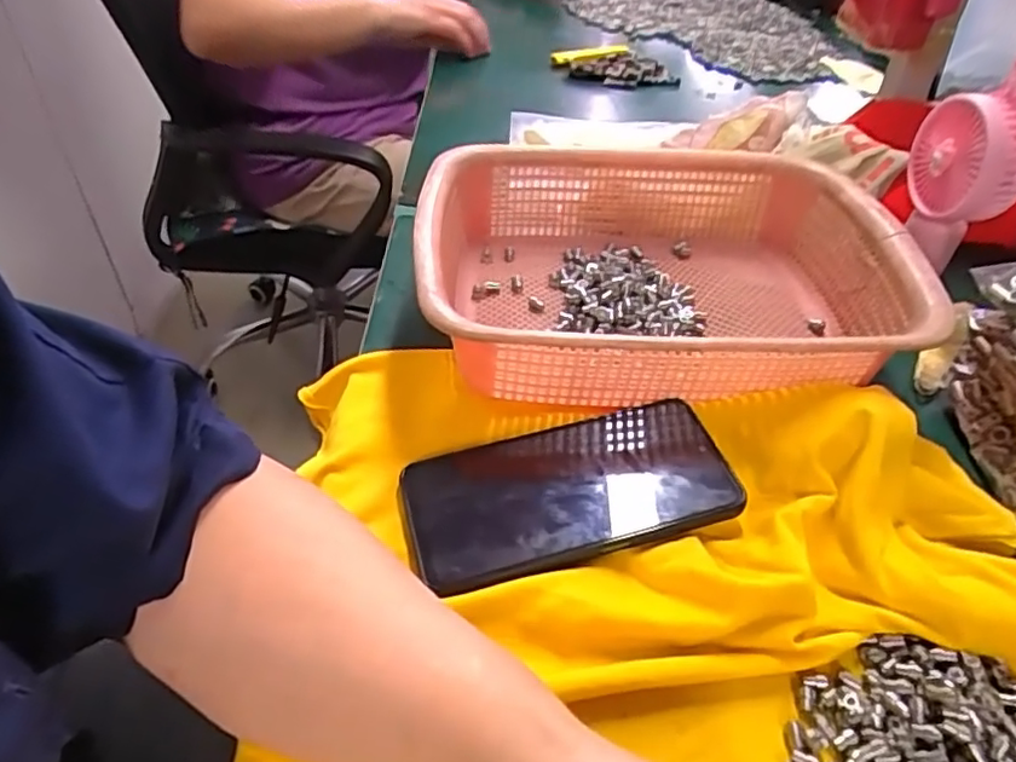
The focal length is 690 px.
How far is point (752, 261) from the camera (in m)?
0.400
